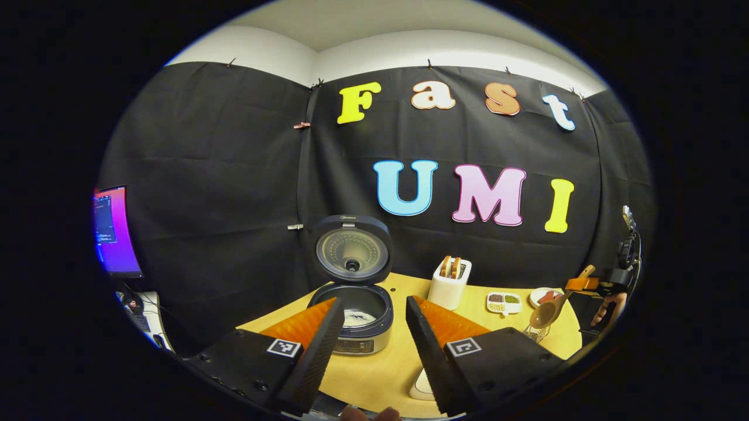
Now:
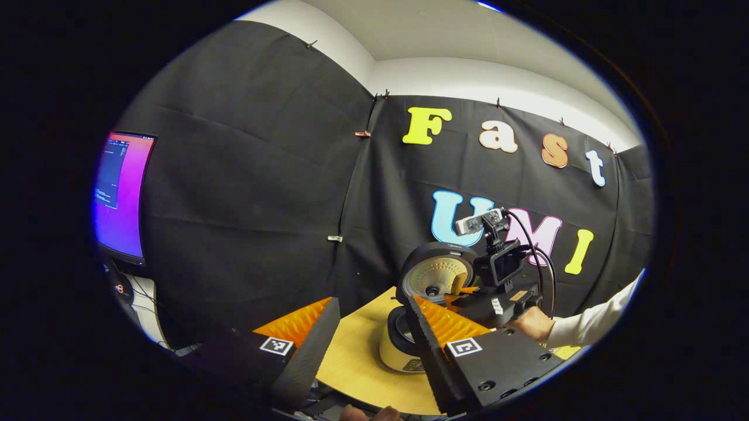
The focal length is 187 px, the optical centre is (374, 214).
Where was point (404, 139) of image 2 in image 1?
[338, 120]
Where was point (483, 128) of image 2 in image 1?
[415, 91]
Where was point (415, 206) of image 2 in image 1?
[360, 182]
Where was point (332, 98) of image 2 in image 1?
[260, 103]
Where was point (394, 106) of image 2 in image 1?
[328, 92]
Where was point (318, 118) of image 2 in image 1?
[250, 125]
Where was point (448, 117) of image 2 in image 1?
[377, 89]
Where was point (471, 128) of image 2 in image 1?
[402, 94]
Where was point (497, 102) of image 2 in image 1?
[428, 63]
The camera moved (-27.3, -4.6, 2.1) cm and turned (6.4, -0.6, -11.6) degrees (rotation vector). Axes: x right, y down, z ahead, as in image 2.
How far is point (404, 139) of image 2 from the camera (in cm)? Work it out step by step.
Same point in image 1: (338, 120)
Lens distortion: too large to triangulate
Depth: about 109.4 cm
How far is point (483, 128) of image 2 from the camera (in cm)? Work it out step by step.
Same point in image 1: (415, 91)
Lens distortion: too large to triangulate
Depth: about 87.0 cm
